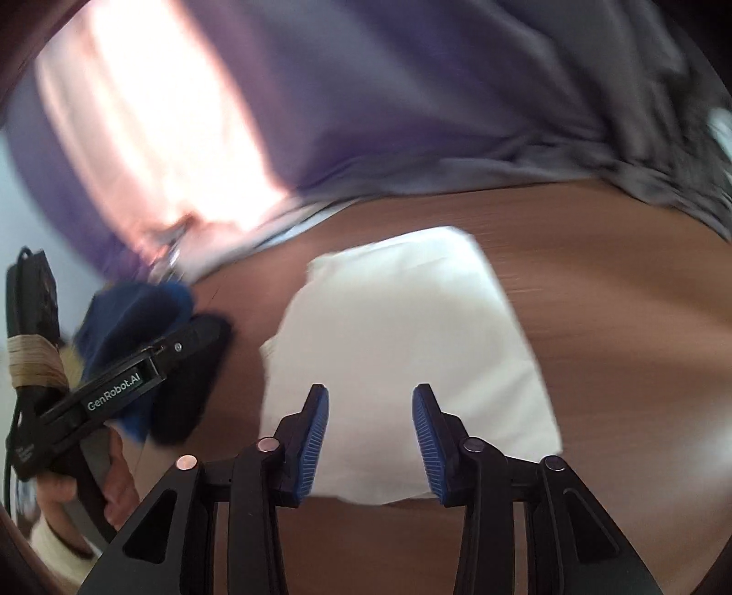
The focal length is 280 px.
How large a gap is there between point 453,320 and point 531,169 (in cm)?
25.8

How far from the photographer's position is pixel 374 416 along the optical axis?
178 millimetres

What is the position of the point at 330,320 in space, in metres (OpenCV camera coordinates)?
(-0.035, 0.011, 0.241)

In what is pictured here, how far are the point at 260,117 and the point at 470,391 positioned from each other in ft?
1.471

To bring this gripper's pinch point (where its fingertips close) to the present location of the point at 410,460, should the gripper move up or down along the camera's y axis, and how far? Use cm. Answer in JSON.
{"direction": "down", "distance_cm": 5.6}

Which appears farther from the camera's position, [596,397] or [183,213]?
[183,213]

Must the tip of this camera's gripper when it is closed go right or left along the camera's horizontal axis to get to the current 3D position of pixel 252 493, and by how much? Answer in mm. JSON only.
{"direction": "left", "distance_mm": 30}

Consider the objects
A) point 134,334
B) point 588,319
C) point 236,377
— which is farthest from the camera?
point 236,377

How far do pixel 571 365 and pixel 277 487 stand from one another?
7.66 inches

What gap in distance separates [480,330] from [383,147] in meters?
0.297

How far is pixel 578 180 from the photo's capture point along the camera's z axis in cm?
27.9

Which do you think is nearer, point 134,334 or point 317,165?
point 134,334

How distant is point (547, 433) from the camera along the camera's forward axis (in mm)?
138

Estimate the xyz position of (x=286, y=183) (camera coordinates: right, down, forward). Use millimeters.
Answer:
(-141, -208, 425)

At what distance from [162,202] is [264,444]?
557mm

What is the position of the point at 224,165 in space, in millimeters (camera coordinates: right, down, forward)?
(-237, -229, 370)

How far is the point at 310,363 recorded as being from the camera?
0.222m

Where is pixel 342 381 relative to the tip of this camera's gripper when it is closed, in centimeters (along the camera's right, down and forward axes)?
(-2.2, 1.8, 7.3)

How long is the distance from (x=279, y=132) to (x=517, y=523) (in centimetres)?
49.6

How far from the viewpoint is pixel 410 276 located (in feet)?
0.780

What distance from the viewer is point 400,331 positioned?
211mm

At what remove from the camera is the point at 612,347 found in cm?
15.1

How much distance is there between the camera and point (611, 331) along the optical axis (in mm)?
159

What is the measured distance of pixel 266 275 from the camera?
0.397 metres

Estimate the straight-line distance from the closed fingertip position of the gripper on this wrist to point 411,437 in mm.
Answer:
60

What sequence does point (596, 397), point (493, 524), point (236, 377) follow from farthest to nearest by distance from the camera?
point (236, 377), point (596, 397), point (493, 524)

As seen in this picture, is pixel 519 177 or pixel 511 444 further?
pixel 519 177
